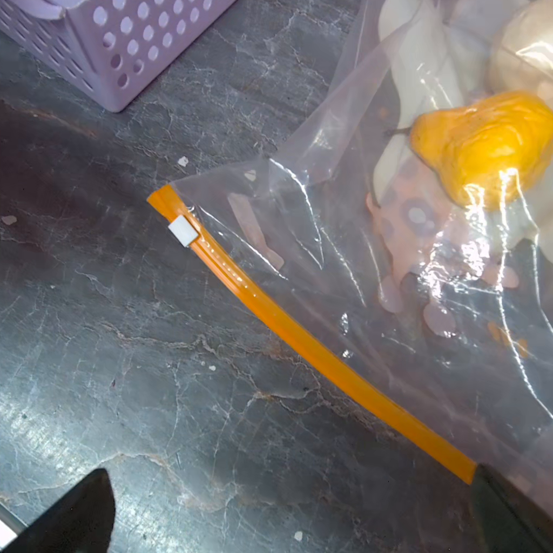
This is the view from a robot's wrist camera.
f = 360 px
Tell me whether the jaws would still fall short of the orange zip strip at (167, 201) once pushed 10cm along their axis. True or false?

True.

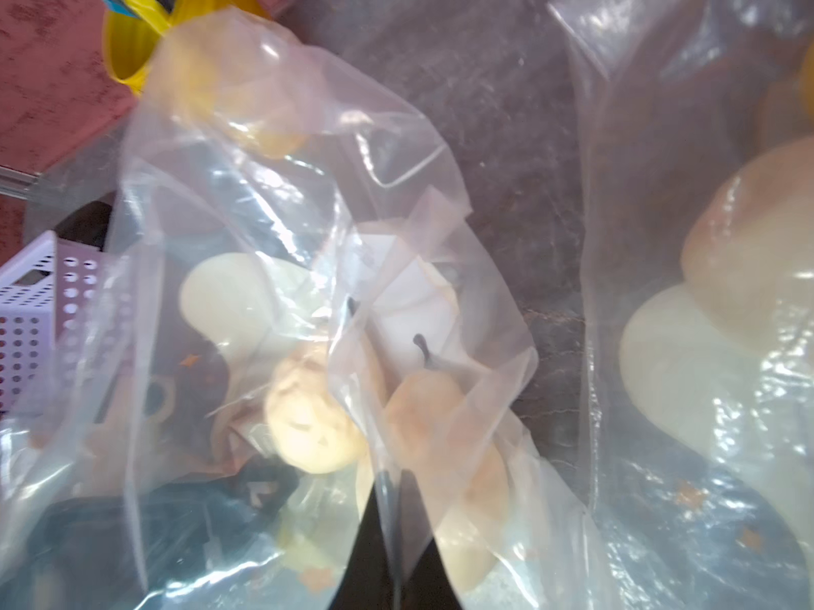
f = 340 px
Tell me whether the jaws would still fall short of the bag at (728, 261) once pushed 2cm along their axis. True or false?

True.

